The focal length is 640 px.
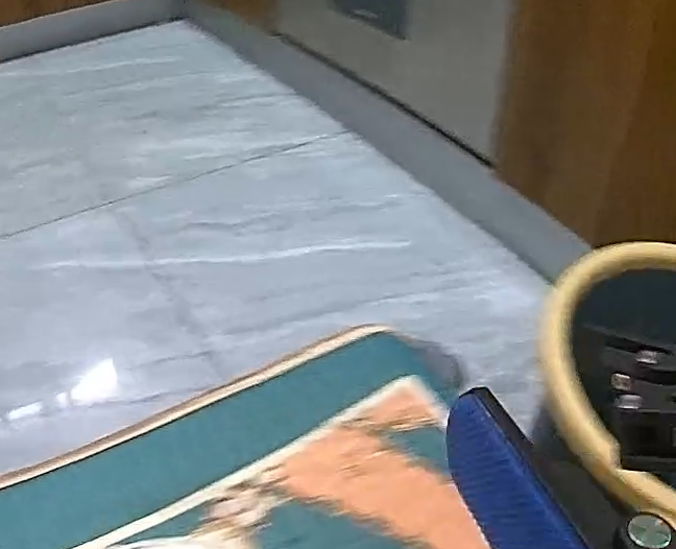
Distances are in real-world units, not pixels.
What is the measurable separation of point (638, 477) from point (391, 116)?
0.792m

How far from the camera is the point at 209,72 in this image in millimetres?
1318

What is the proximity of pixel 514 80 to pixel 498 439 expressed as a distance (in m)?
0.743

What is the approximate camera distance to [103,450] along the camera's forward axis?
35.0cm

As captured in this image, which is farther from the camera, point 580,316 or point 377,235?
point 377,235

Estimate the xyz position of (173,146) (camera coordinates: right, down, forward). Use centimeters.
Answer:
(-28.2, -22.2, 107.2)

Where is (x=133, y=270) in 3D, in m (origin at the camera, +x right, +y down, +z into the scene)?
(-0.271, -0.004, 0.824)

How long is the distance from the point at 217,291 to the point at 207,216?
167 millimetres

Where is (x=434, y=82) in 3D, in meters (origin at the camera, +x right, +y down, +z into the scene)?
(0.147, -0.271, 0.898)

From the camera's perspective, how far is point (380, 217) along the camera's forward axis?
945 millimetres

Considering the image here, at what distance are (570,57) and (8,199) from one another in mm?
848

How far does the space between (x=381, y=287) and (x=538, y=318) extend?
0.212 metres

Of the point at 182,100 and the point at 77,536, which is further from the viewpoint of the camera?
the point at 182,100

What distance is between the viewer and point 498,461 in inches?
3.98

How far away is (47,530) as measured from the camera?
30.5cm

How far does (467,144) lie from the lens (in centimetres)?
88.7

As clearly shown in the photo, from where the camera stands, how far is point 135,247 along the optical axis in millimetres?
858

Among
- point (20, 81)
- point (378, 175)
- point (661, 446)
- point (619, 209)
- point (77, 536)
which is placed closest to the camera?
point (661, 446)

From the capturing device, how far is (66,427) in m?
0.624

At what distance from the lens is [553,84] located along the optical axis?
2.351 ft

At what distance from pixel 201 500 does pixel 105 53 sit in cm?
133.6

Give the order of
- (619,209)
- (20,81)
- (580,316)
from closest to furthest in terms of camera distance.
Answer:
(580,316) < (619,209) < (20,81)
